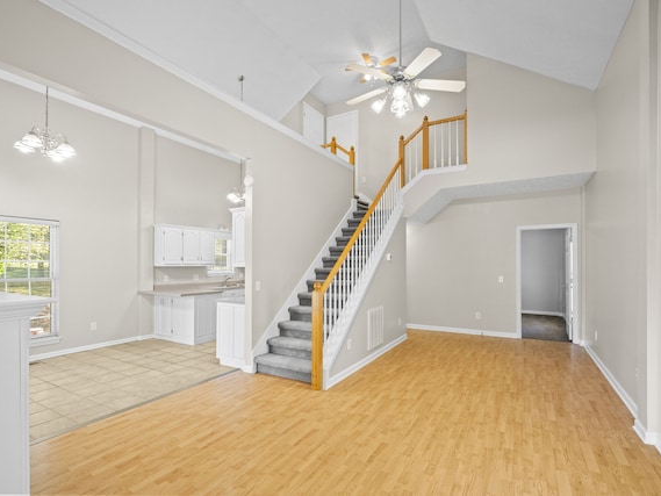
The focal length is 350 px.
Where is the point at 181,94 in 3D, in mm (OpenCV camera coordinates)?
(-1546, -1594, 3614)

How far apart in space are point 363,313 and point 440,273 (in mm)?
3036

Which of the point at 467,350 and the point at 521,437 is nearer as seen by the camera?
the point at 521,437

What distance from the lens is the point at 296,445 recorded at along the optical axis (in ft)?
9.16

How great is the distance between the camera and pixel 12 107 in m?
4.87

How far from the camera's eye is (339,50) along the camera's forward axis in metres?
6.53

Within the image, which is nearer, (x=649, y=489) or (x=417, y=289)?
(x=649, y=489)

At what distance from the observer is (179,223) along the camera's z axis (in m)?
7.25

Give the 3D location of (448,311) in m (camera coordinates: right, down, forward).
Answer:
(2.42, 1.31, 7.14)

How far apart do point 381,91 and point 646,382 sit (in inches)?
169

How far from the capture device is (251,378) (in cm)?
433

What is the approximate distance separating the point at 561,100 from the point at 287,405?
5736 mm

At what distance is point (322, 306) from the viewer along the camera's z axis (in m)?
4.06

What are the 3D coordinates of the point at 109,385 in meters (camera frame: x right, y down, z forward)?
(-2.61, 1.62, 4.10)

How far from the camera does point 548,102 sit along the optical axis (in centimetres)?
535

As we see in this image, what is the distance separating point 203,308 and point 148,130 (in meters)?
3.58

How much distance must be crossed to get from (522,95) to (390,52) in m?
2.56

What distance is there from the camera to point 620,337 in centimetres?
385

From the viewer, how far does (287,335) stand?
4977 mm

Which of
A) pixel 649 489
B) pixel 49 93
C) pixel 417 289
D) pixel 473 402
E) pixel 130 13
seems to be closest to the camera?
pixel 649 489

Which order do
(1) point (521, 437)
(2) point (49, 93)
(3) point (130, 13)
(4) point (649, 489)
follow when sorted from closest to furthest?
(4) point (649, 489), (1) point (521, 437), (3) point (130, 13), (2) point (49, 93)

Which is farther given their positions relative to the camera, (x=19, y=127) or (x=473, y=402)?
(x=19, y=127)

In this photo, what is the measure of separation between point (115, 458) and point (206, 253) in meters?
5.26
